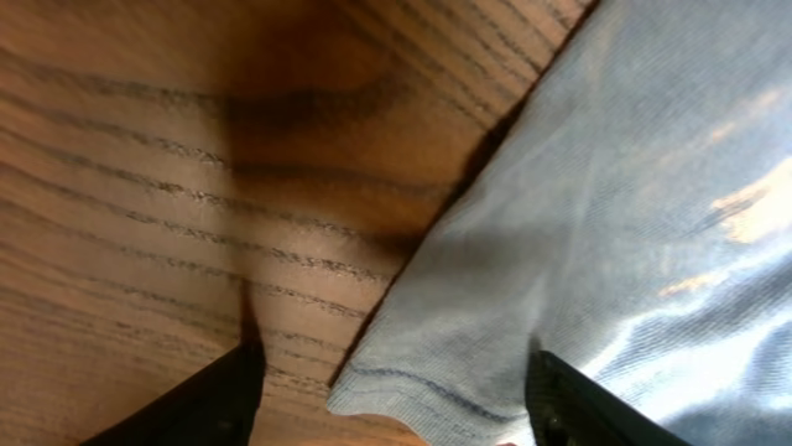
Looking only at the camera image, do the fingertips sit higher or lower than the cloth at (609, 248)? lower
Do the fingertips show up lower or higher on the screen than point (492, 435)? higher
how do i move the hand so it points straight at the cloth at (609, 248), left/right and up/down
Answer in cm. right 4.6 cm and up 3.0 cm
